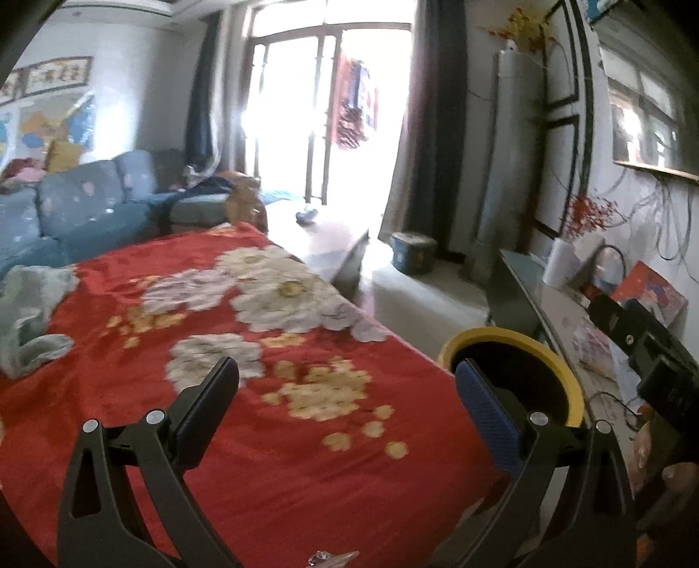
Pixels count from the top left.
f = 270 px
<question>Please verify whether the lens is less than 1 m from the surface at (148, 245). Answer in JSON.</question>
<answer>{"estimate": true}</answer>
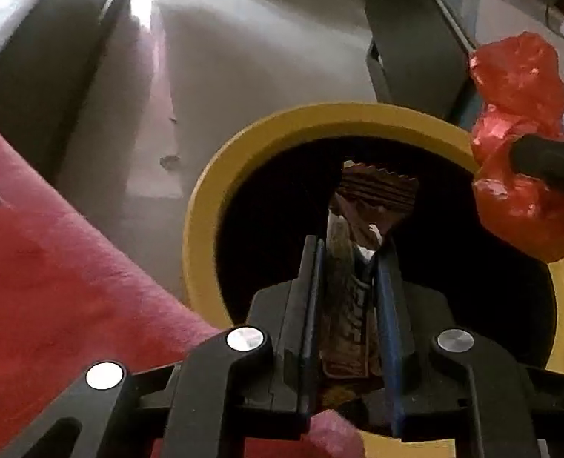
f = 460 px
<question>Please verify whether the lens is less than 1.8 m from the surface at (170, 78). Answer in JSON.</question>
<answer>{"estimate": true}</answer>
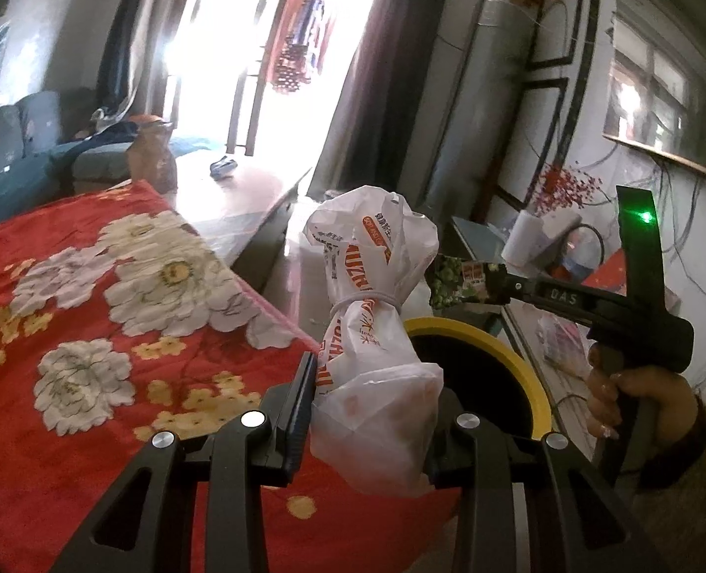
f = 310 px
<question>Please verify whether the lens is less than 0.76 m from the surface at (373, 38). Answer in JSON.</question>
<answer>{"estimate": false}</answer>
